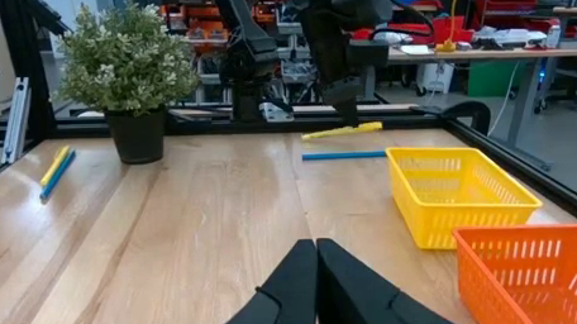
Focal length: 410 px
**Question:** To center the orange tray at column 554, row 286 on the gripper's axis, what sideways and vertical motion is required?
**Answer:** 8.7 in to the right and 5.6 in down

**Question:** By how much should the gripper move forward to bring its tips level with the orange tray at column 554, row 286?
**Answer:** ~7.4 in

